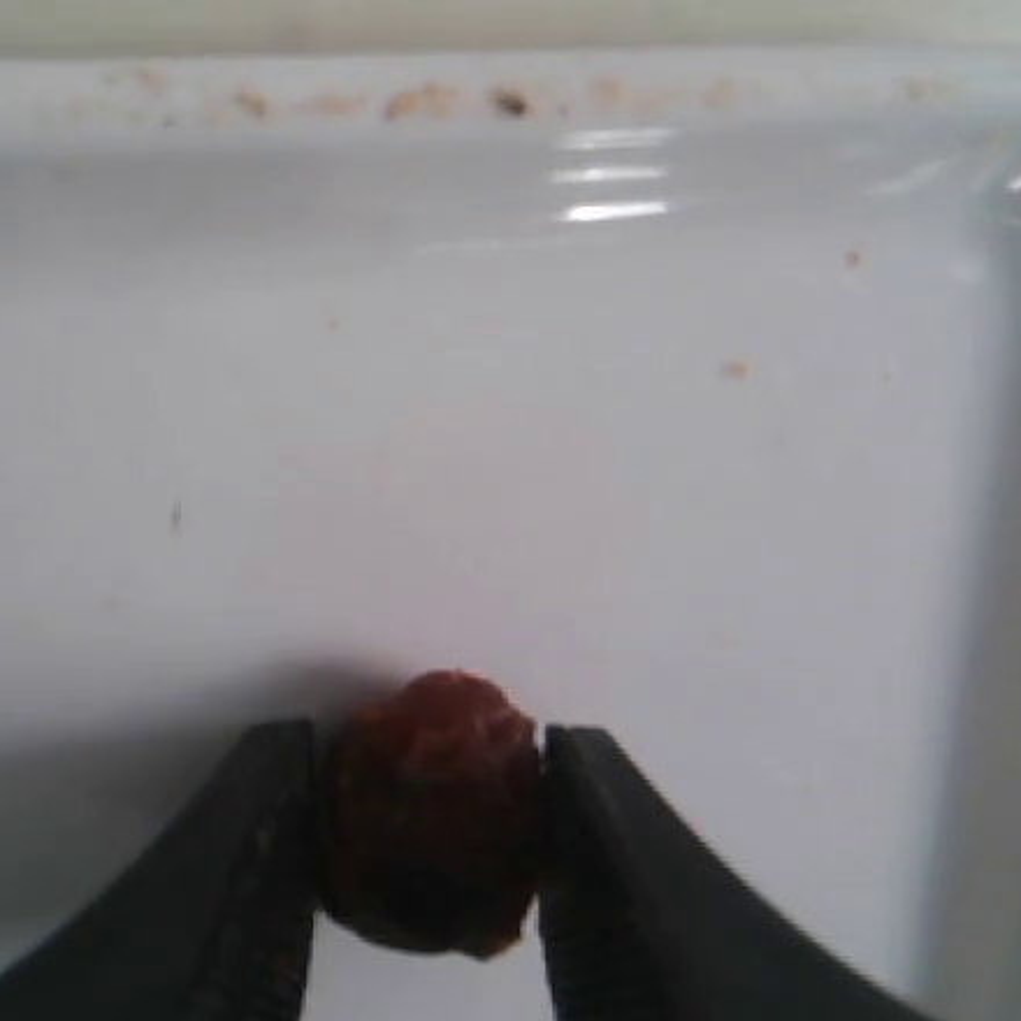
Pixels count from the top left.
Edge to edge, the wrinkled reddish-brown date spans 2.0 cm.
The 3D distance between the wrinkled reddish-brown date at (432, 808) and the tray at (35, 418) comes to 5.2 cm.
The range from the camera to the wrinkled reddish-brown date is 10.9 cm.
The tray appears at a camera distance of 10.4 cm.
